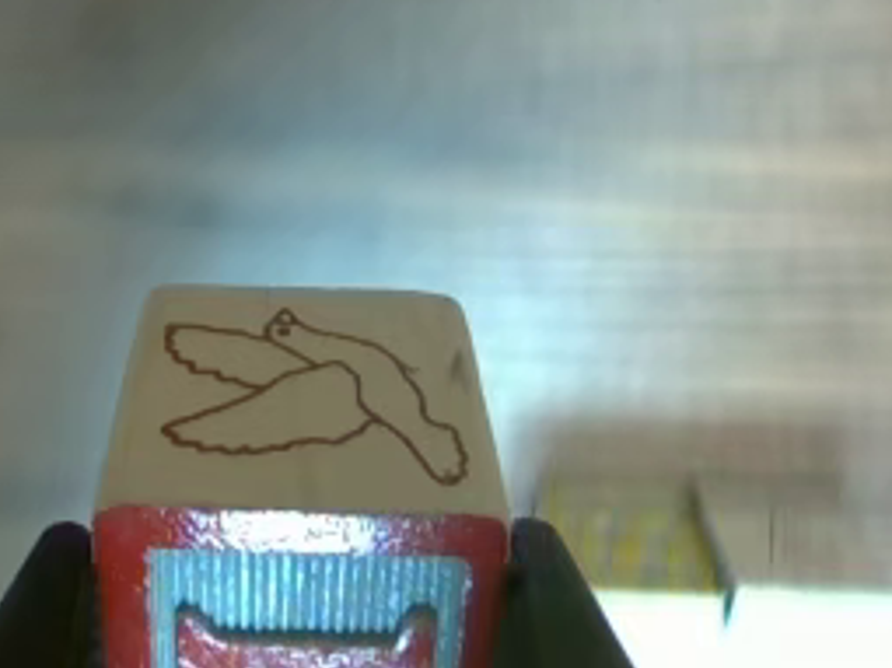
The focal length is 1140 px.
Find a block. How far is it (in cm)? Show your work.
Position in the image: (302, 505)
Opposite edges: (96, 549), (505, 549)
Apparent size = 505 - 96 = 409 px
Real size: about 2.8 cm
Distance = focal length * real size / apparent size = 1140 * 2.8 / 409 = 7.8 cm
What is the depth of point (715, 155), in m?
0.19
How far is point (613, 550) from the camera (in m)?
0.21
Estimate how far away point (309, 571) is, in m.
0.08
